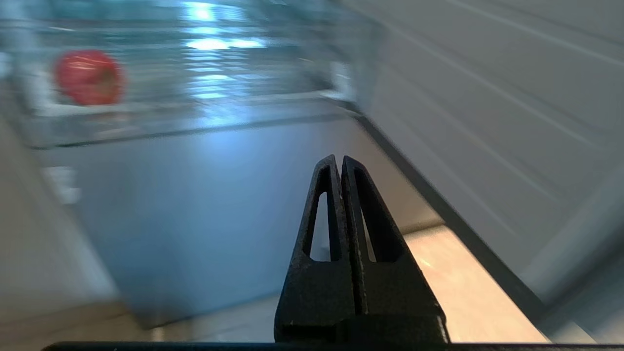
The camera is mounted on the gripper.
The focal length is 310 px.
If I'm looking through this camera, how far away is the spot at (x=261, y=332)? 105.7 cm
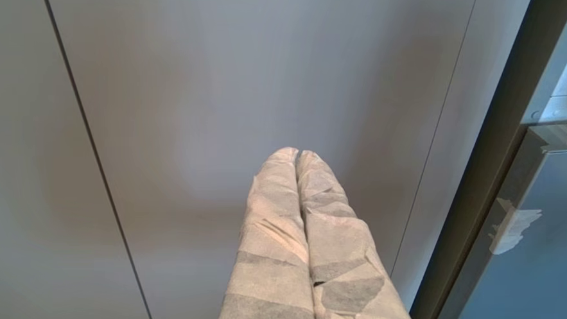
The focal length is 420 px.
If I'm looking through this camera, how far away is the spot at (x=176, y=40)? 44.9 cm
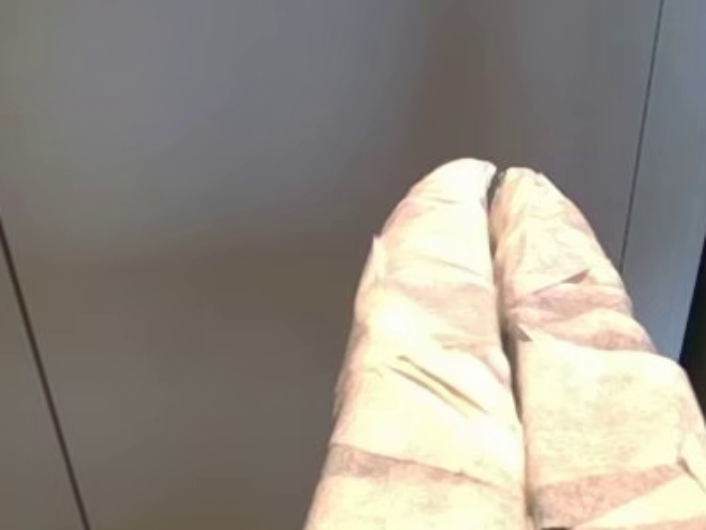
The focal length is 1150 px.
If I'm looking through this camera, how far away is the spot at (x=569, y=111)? 80.3 cm
